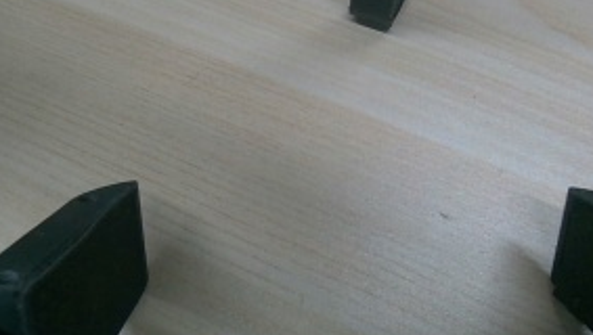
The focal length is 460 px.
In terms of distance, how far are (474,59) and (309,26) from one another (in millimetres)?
44

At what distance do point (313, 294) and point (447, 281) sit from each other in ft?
0.087

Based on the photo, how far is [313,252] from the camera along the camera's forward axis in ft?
0.304

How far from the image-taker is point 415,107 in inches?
4.33

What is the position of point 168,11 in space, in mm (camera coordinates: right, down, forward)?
(-35, -43, 127)

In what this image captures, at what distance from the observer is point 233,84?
0.114 meters

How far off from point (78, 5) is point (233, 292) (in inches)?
3.72

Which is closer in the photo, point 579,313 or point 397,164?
point 579,313

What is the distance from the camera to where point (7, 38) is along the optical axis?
12.4 cm

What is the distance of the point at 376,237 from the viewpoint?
0.094 m

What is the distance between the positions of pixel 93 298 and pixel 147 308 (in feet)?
0.085

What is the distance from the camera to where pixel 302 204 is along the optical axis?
0.321ft

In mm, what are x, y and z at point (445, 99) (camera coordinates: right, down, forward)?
(36, -17, 111)

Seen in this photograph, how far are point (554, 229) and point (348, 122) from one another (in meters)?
0.050

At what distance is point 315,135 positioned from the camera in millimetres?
106

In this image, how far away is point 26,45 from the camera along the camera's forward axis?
12.2 centimetres

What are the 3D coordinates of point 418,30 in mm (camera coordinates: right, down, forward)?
(33, -37, 122)

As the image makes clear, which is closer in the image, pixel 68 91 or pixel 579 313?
pixel 579 313

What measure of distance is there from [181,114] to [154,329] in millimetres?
50

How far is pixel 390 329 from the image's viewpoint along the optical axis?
0.279 ft

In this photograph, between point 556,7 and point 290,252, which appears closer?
point 290,252
